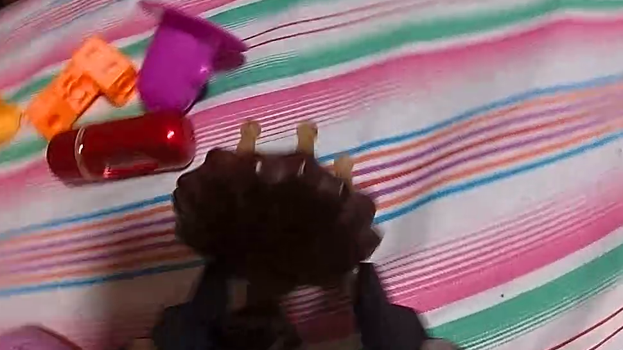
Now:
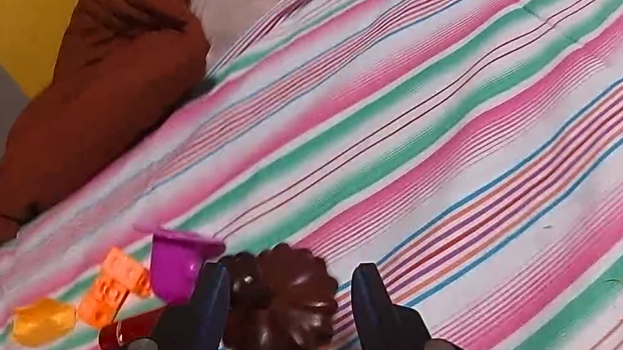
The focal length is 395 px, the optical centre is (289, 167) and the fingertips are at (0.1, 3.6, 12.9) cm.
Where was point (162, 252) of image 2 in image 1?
[165, 41]
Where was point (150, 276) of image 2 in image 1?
[138, 75]
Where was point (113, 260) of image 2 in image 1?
[90, 51]
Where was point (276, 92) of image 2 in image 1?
out of view
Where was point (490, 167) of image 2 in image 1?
[570, 70]
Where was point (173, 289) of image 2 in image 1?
[167, 92]
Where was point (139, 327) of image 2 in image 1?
[107, 135]
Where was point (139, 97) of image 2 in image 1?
out of view
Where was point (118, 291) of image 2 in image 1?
[86, 92]
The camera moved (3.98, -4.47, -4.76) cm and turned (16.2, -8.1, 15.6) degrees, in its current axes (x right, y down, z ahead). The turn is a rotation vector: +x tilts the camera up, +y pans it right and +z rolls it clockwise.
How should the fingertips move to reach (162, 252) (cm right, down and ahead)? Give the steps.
In image 1: (165, 41)
Lens distortion: too large to triangulate
Depth ≈ 22.2 cm
Right of the camera ≈ -7.5 cm
Down from the camera ≈ 5.0 cm
Offset = (right, down, depth) − fingertips = (-7.5, 5.0, 22.2) − (0.1, 3.6, 12.9) = (-7.6, 1.4, 9.3) cm
Would the fingertips close on that exact spot? no
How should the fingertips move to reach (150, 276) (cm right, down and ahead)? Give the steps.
In image 1: (138, 75)
Lens distortion: too large to triangulate
Depth ≈ 22.7 cm
Right of the camera ≈ -8.5 cm
Down from the camera ≈ 6.7 cm
Offset = (right, down, depth) − fingertips = (-8.5, 6.7, 22.7) − (0.1, 3.6, 12.9) = (-8.6, 3.1, 9.8) cm
Would the fingertips close on that exact spot? no
